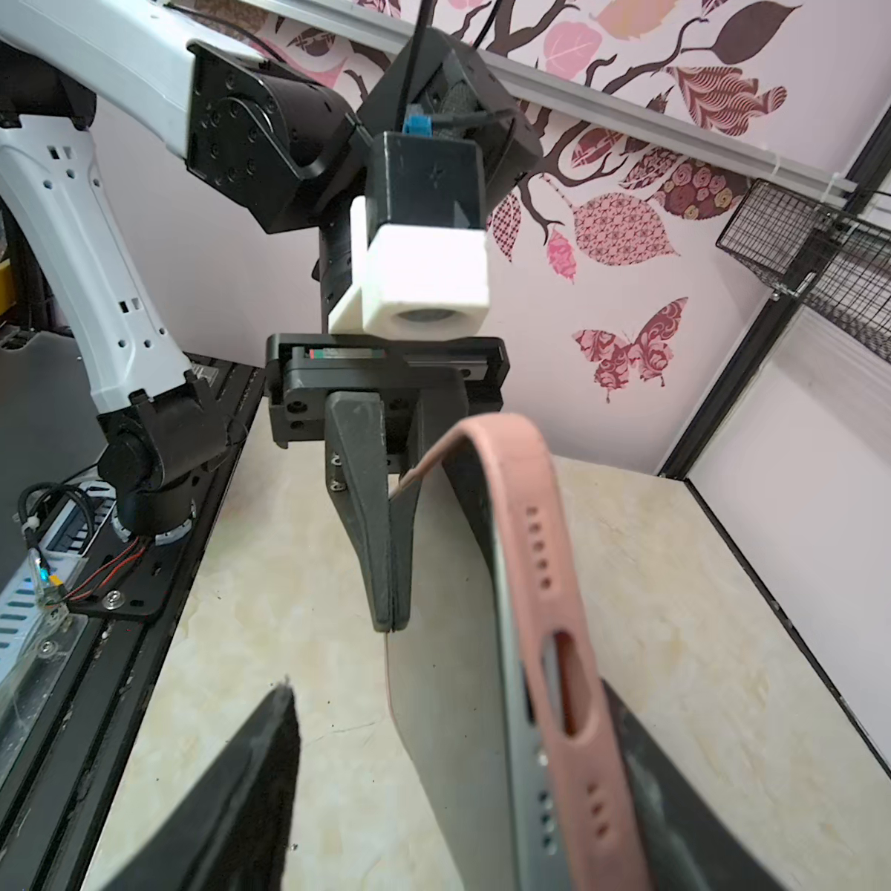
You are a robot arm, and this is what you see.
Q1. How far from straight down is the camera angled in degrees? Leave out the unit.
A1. 57

